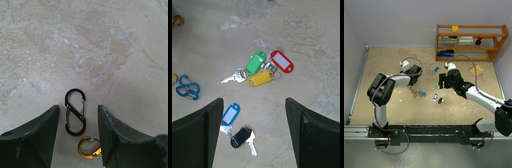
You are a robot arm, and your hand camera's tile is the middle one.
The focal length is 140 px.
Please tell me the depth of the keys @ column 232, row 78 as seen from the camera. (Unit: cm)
It's 26.6 cm away.

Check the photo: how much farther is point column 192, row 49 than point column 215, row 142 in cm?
16.3 cm.

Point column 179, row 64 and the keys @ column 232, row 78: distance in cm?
I get 12.0 cm.

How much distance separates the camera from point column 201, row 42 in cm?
Around 27.8 cm.

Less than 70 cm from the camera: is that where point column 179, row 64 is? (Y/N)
Y

